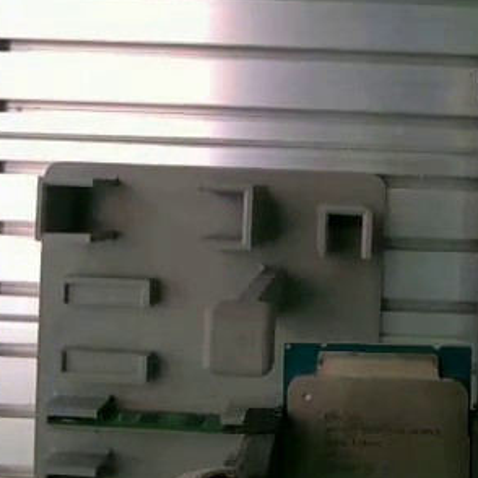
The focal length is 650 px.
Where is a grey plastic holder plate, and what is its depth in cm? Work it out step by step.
Location: (182, 275)
Endpoints: (39, 325), (379, 331)
Apparent size = √((379 - 39)² + (331 - 325)²) = 340 px
Physical size ≈ 21.8 cm
Depth = focal length × physical size / apparent size = 650 × 21.8 / 340 = 41.7 cm
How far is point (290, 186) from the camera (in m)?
0.413
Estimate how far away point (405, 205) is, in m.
0.418
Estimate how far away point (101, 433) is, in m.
0.410
